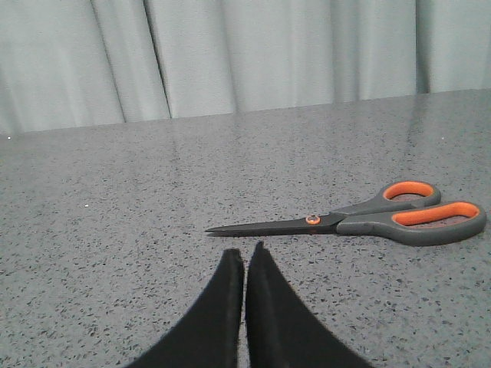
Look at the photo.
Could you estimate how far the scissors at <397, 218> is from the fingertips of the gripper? approx 0.193 metres
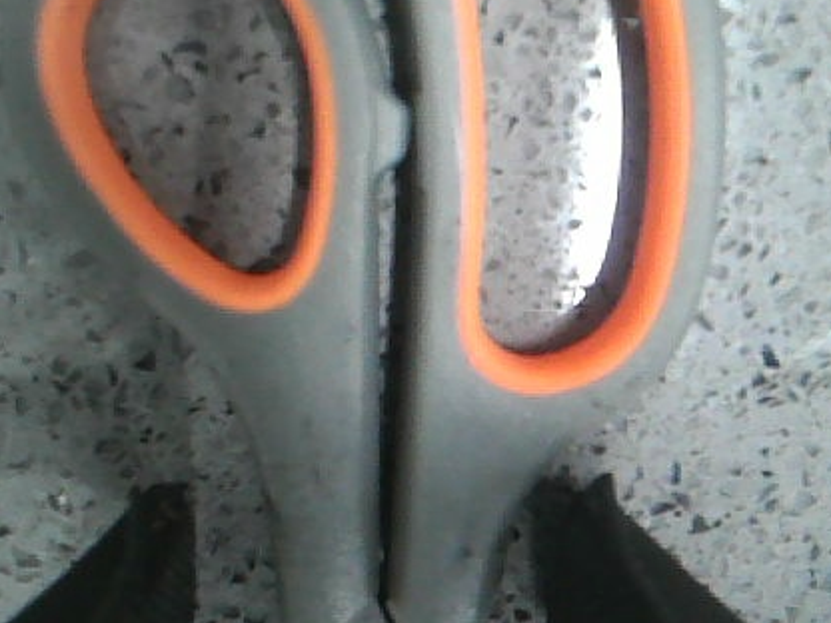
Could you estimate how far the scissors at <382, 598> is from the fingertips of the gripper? approx 0.009 metres
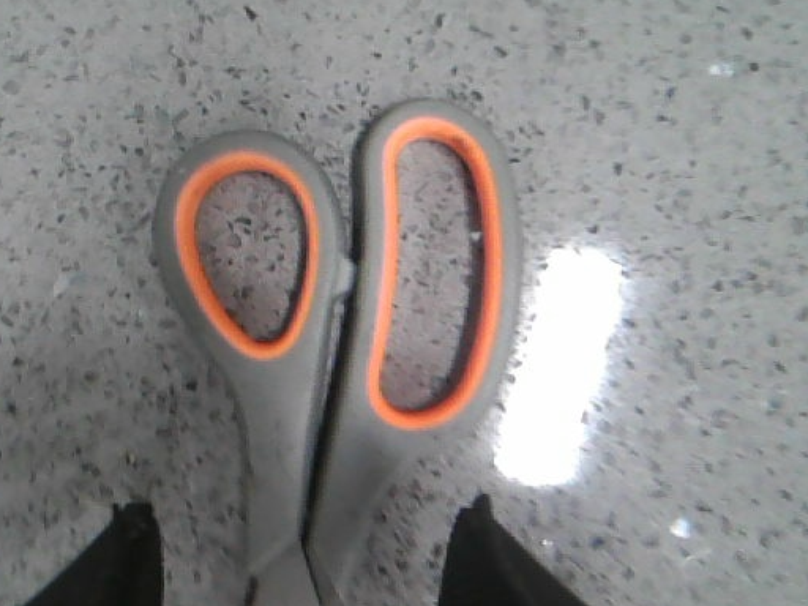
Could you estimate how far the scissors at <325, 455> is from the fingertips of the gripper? approx 0.051 metres
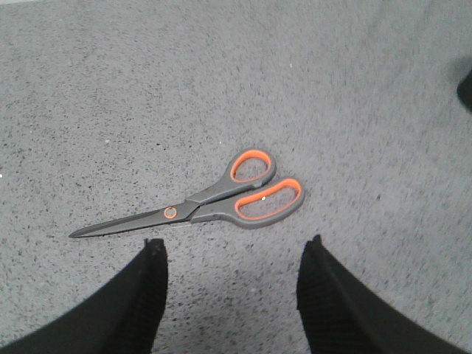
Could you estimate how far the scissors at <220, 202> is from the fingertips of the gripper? approx 0.200 metres
